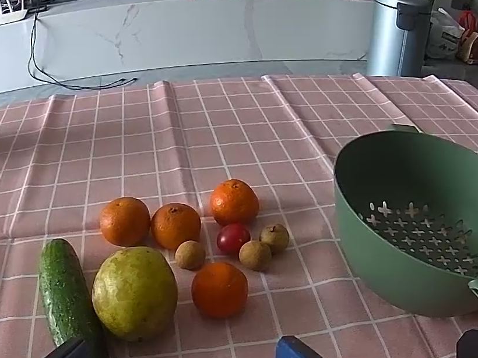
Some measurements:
What horizontal direction, left or right, takes the small red fruit at (232, 237) to the green colander bowl at (436, 229) in this picture?
(A) right
(B) left
-> A
From the camera's view, compared with the big yellow-green fruit at (136, 295), is the small red fruit at (232, 237) right or left?
(A) left
(B) right
-> B
Does the big yellow-green fruit at (136, 295) span less than 0.032 meters in width?
(A) No
(B) Yes
-> A
Considering only the image's vertical axis, to reach the big yellow-green fruit at (136, 295), which way does the small red fruit at (232, 237) need to move?
(A) down
(B) up
-> A
Must the cucumber go left or right to be in the horizontal centre of the picture?
(A) left
(B) right
-> B
Given the cucumber, is the green colander bowl at (436, 229) down or up from it in the picture?
(A) down
(B) up
-> B
